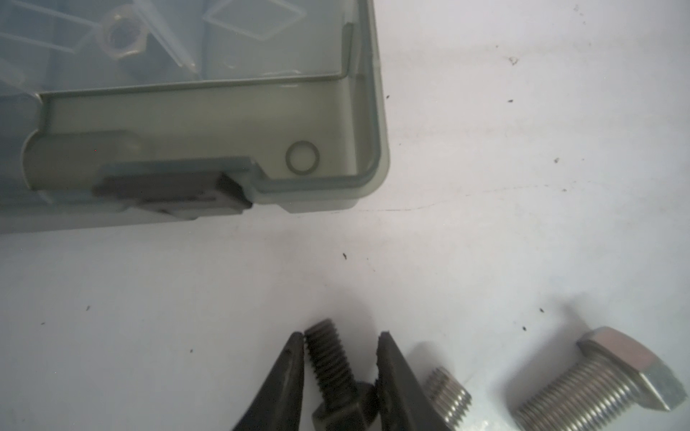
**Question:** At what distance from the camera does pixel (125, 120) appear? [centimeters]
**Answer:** 11.4 centimeters

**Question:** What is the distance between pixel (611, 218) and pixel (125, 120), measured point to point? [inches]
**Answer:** 9.1 inches

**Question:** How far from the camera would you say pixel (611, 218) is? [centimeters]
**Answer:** 11.1 centimeters

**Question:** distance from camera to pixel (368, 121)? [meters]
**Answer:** 0.071 meters

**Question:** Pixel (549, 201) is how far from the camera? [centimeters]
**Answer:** 11.2 centimeters

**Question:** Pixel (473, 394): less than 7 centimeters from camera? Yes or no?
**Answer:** No

